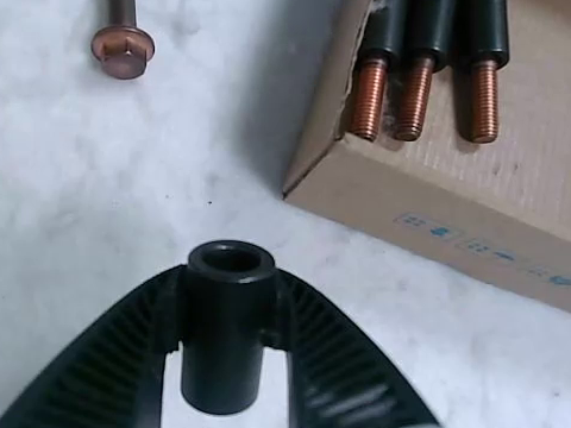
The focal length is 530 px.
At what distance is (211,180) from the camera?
18.5cm

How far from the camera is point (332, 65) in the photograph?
19.1 cm

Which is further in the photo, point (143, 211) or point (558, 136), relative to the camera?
point (558, 136)

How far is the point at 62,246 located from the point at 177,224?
1.44 inches

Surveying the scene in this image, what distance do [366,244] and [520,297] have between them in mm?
60

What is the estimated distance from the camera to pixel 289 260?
181mm

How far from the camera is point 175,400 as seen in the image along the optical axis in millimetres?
157

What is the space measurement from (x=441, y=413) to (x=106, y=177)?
5.29 inches

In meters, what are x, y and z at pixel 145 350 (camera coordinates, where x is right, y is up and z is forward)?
(-0.027, -0.026, 0.100)

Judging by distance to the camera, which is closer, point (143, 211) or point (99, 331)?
point (99, 331)

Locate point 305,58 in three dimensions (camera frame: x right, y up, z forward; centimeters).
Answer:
(0.8, 6.1, 21.2)

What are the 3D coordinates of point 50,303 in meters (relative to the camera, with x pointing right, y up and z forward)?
(-0.071, -0.027, 0.159)

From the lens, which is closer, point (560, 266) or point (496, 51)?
point (560, 266)

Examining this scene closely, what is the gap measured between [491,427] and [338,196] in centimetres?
9.2

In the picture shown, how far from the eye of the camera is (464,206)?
0.147 m

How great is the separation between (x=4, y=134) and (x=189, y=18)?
81 millimetres

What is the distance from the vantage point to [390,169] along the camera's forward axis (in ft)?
0.465

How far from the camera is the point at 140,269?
16.9 centimetres

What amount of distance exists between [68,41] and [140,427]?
0.499 ft

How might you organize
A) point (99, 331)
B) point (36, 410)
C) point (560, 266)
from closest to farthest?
point (36, 410), point (99, 331), point (560, 266)

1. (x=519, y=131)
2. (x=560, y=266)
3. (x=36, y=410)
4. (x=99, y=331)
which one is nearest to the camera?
(x=36, y=410)

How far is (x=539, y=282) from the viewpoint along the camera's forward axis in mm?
179

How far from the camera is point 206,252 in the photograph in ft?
0.423
